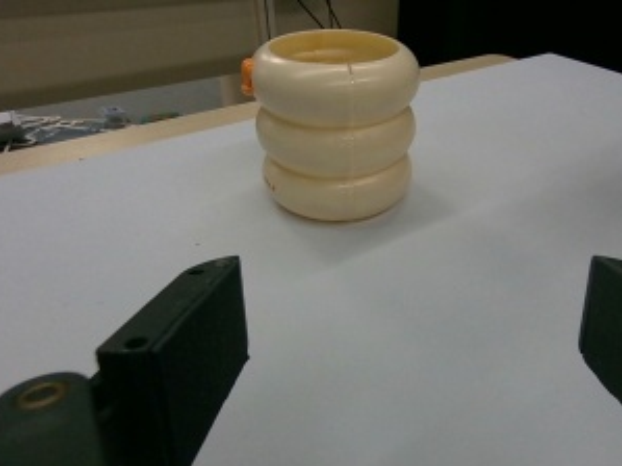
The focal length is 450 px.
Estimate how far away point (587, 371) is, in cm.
21.0
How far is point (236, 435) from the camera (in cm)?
17.9
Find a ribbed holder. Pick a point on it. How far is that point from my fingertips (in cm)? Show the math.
Where the fingertips would meet: at (419, 275), depth ≈ 11.2 cm
Ribbed holder: at (335, 123), depth ≈ 24.9 cm
Forward = object depth - fingertip depth = 24.9 - 11.2 = 13.7 cm
Right of the fingertips ≈ -3.3 cm
Down from the fingertips ≈ -7.6 cm
Distance = √(forward² + right² + down²) = √(13.7² + (-3.3)² + (-7.6)²) = 16.0 cm
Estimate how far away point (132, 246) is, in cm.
27.3
